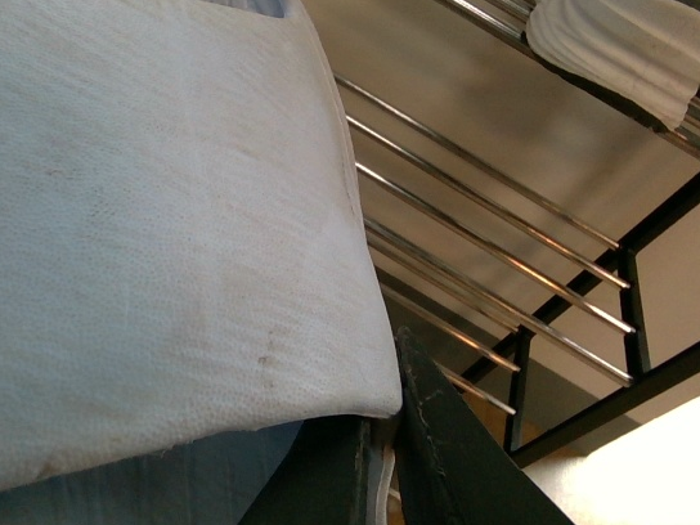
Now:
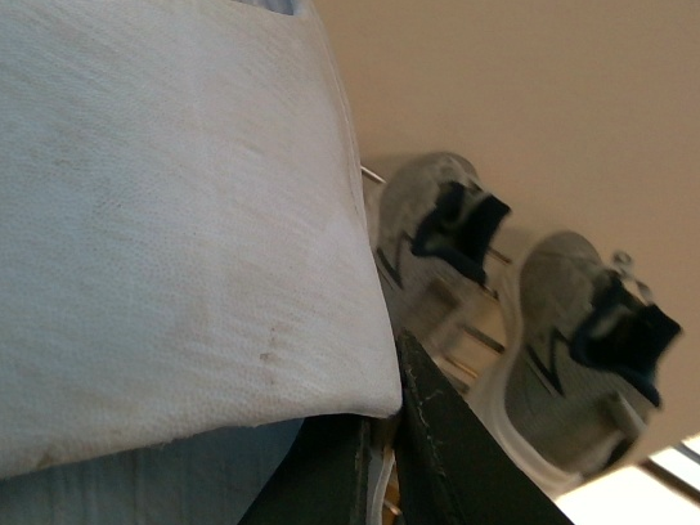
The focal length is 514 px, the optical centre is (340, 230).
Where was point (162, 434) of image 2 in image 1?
[159, 444]
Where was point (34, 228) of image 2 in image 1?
[26, 235]
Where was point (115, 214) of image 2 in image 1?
[109, 220]
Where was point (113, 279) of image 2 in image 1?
[108, 287]
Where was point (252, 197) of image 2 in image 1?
[249, 201]
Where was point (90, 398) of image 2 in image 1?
[85, 409]
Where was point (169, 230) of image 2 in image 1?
[164, 237]
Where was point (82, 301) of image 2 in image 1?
[76, 310]
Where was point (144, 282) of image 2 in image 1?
[139, 290]
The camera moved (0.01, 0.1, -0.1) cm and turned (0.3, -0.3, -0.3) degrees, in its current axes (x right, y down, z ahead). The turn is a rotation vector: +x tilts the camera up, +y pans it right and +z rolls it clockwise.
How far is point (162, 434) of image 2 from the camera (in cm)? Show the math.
Same point in image 1: (159, 444)
Lens distortion: small
With the camera's turn undone = (159, 444) rotated by (-0.3, 0.3, 0.3) degrees = (161, 446)
Disparity in y = 446 − 434 = 12 px
Pixels from centre = 446 − 230 = 216 px
Depth = (focal length × move down − pixels from centre × move ahead) / disparity = (514 × 0.1 − 216 × (-0.1)) / 12 = (51.4 − (-21.6)) / 12 = 73 / 12 = 6.1 cm
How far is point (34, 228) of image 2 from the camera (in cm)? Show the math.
Same point in image 1: (26, 235)
Lens distortion: small
With the camera's turn undone = (26, 235) rotated by (-0.3, 0.3, 0.3) degrees = (30, 236)
Disparity in y = 236 − 228 = 8 px, too small to triangulate
Depth by eye ≈ 5.9 cm
